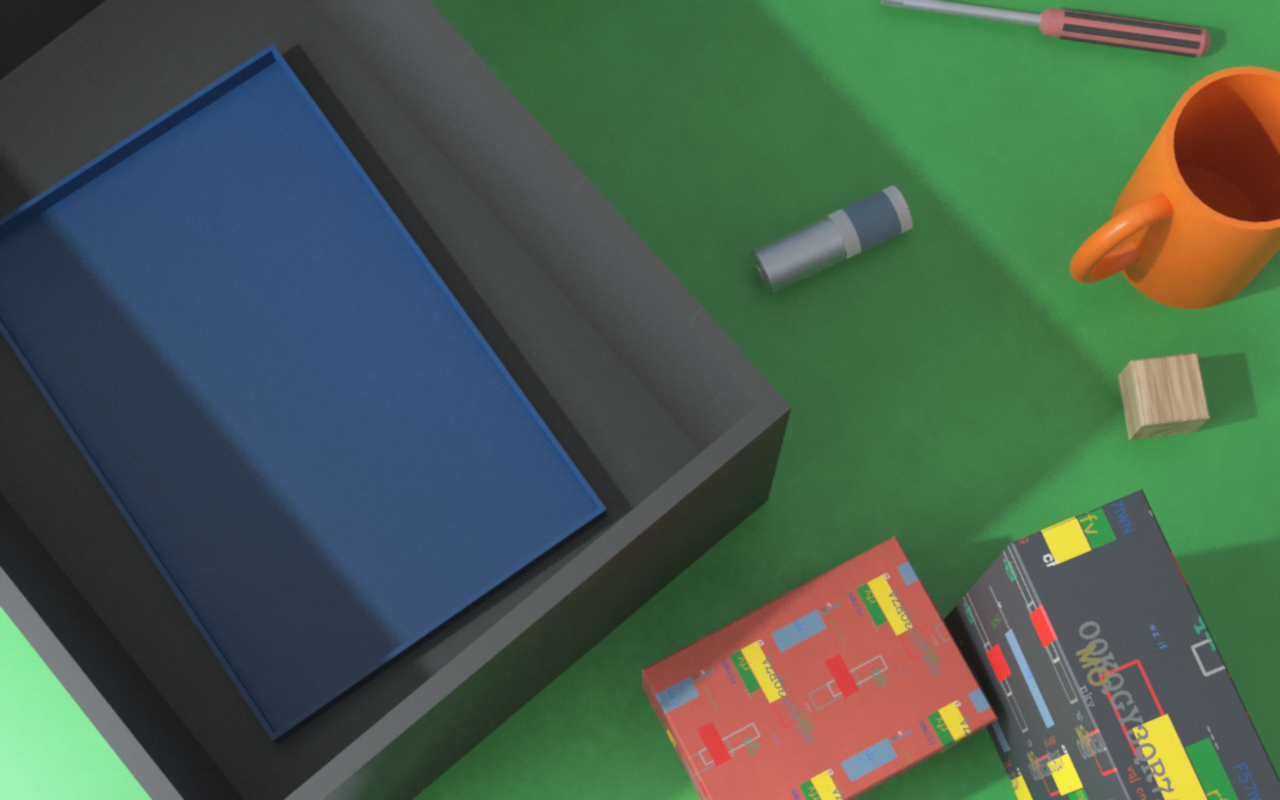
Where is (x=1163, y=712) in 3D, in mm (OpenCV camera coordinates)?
(176, 105, 751)

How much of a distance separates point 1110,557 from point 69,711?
450mm

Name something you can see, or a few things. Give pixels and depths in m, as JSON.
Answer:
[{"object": "mug", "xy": [1222, 175], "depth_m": 0.997}, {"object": "battery", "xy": [831, 239], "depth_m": 0.974}]

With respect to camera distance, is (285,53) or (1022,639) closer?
(1022,639)

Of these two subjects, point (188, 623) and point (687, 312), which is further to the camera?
point (188, 623)

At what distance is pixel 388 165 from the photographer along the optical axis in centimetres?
100.2

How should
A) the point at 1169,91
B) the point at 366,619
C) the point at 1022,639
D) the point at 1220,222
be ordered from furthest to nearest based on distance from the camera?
the point at 1169,91, the point at 366,619, the point at 1220,222, the point at 1022,639

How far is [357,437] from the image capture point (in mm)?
969

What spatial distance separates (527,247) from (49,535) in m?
0.24

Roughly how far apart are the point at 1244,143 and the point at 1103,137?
0.231ft

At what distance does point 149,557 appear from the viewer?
960mm

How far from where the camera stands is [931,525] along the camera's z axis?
96.5 centimetres

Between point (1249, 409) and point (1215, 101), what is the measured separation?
142mm

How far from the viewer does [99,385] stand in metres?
0.98

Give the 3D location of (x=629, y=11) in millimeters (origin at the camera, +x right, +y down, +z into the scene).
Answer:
(-5, -178, 1023)

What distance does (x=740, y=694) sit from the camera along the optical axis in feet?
2.90

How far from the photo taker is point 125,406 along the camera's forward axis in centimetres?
97.3

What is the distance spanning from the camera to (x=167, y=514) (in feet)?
3.15
